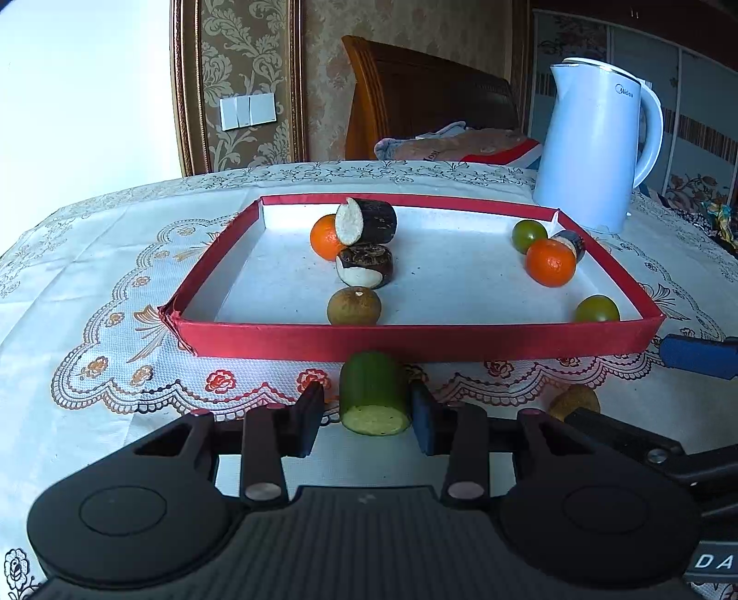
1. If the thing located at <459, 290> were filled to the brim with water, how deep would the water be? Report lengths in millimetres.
31
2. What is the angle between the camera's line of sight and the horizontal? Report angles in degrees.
36
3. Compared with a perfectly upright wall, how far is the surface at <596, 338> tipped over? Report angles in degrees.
9
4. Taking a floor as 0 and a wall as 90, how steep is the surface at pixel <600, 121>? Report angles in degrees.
86
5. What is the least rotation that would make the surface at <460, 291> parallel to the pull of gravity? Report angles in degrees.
89
